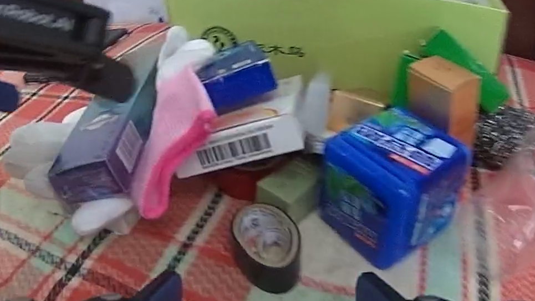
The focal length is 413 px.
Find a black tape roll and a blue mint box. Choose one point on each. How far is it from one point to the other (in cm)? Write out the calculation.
Black tape roll: pixel (266, 249), depth ≈ 18.3 cm
Blue mint box: pixel (394, 185), depth ≈ 16.7 cm
Difference in the image plane ≈ 6.1 cm
Depth difference = 18.3 - 16.7 = 1.6 cm
Straight-line distance = √(difference in the image plane² + depth difference²) = √(6.1² + 1.6²) = 6.3 cm
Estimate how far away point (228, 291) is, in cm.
18.7
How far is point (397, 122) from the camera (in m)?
0.200
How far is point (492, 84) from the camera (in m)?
0.218
